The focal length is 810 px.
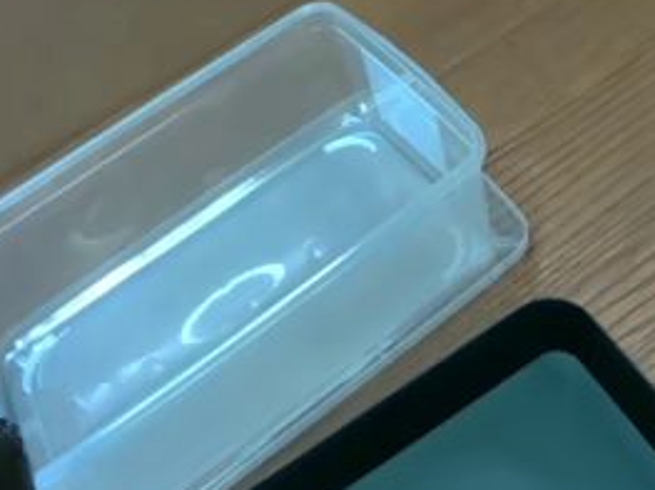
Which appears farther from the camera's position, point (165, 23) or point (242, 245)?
point (165, 23)

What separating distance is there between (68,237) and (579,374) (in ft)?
1.066

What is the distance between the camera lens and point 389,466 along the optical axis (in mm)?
433

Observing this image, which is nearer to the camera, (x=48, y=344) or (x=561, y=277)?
(x=561, y=277)

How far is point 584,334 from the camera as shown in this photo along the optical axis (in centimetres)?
41.4

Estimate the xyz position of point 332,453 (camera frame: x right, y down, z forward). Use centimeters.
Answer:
(0.4, 10.5, 42.1)

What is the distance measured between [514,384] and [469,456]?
0.148 feet

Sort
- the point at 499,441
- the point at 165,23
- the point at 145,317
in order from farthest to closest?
the point at 165,23 > the point at 145,317 > the point at 499,441

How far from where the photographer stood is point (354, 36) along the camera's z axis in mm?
490

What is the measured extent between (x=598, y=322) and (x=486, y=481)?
0.107 m

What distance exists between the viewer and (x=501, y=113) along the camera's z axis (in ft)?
1.813

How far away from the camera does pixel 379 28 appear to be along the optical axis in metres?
0.645

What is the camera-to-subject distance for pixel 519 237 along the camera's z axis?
1.587 ft

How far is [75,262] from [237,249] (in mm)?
106

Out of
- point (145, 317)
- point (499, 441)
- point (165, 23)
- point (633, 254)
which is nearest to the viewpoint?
point (499, 441)

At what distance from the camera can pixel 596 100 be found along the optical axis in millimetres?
531

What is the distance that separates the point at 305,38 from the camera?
0.519 m

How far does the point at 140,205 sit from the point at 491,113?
0.246 m

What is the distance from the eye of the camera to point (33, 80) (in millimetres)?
641

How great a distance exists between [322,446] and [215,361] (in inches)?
2.79

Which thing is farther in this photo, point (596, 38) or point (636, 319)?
point (596, 38)

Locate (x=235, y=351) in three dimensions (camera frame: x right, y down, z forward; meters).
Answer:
(-0.043, 0.051, 0.402)

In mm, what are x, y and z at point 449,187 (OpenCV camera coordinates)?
(62, -29, 404)
